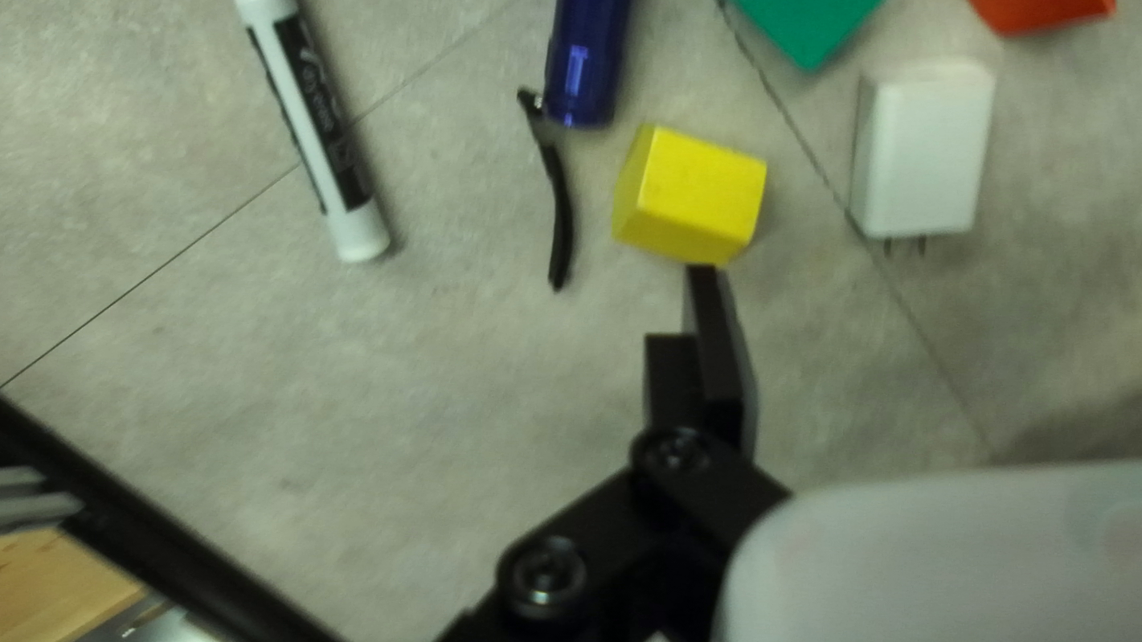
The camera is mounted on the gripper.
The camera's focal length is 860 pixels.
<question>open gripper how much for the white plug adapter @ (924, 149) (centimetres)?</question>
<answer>4.3 centimetres</answer>
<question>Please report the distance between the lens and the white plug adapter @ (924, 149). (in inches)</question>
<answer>11.1 inches</answer>
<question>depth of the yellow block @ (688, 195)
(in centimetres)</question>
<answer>27.2 centimetres</answer>
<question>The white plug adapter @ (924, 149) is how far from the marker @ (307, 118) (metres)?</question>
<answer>0.199 metres</answer>
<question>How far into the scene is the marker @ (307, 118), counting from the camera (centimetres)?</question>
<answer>26.9 centimetres</answer>
